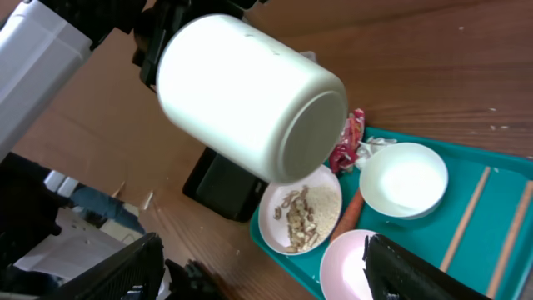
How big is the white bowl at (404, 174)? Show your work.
Real size ≈ 11.6 cm
Opposite edges: (391, 216), (416, 143)
Size in the image = √((416 − 391)² + (216 − 143)²) = 77 px
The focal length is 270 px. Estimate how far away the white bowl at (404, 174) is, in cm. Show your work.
Depth = focal length × real size ÷ size in the image = 270 × 11.6 ÷ 77 = 40.7 cm
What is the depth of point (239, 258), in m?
0.57
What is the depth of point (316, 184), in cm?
52.6
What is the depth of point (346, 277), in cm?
40.1
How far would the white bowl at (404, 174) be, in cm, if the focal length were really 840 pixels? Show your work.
Depth = focal length × real size ÷ size in the image = 840 × 11.6 ÷ 77 = 126.5 cm
